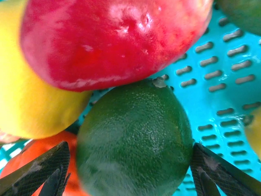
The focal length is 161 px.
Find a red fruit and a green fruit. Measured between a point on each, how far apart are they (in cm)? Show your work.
Red fruit: pixel (114, 40), depth ≈ 5.1 cm
Green fruit: pixel (134, 139), depth ≈ 7.0 cm
Gap across the image ≈ 3.7 cm
Depth gap = 7.0 - 5.1 = 1.9 cm
Distance = √(gap across the image² + depth gap²) = √(3.7² + 1.9²) = 4.2 cm
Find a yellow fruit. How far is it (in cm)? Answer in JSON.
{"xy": [36, 102], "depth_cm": 7.3}
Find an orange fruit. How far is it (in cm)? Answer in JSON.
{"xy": [40, 149], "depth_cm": 11.6}
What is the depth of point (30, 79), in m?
0.07
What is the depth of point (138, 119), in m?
0.07
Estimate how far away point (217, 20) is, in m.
0.09
